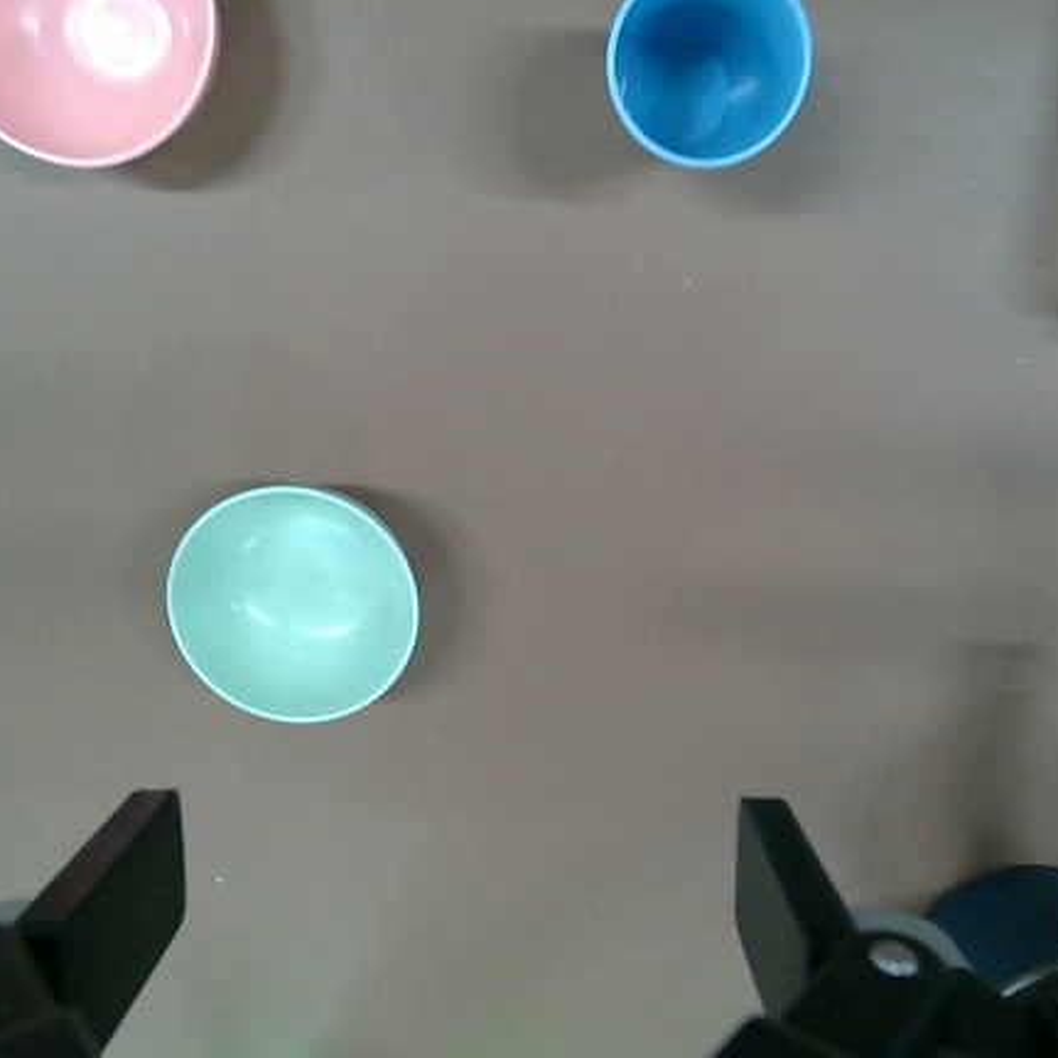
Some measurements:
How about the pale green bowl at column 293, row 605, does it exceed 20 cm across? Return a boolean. False
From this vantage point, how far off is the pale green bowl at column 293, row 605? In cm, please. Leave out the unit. 54.9
